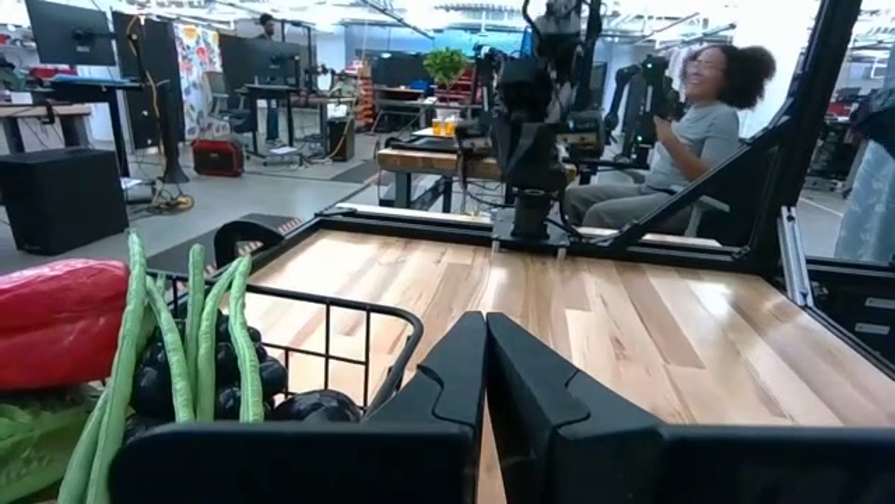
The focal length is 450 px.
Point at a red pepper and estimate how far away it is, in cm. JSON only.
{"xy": [63, 296], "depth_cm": 21.0}
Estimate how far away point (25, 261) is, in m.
2.613
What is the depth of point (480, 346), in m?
0.084
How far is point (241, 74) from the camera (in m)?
4.884
